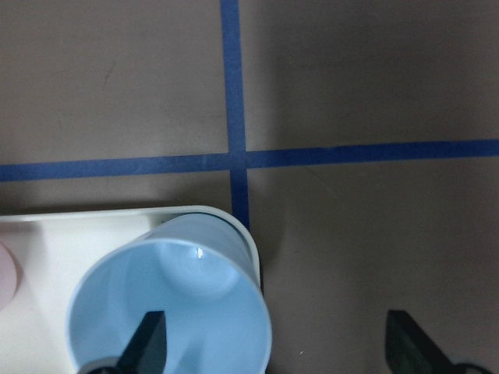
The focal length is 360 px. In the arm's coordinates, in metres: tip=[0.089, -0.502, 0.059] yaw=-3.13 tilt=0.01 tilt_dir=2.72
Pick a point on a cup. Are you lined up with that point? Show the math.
Cup: pixel (189, 269)
Spot straight below the gripper: (271, 270)
Offset right in the image: about -0.049 m
Offset up in the image: about 0.004 m
Image right, in the arm's axes = (cos(yaw), sin(yaw)) = (cos(-3.13), sin(-3.13)) = (-1.000, -0.012)
Image up, in the arm's axes = (-sin(yaw), cos(yaw)) = (0.012, -1.000)
Move = offset right * image right + offset up * image up = -0.049 * (-1.000, -0.012) + 0.004 * (0.012, -1.000) = (0.049, -0.003) m
Goal = tip + move = (0.089, -0.502) + (0.049, -0.003) = (0.138, -0.505) m
Distance to move = sqrt(0.049^2 + (-0.003)^2) = 0.049 m
Lined up (within 0.02 m)? 0.049 >= 0.02, so no
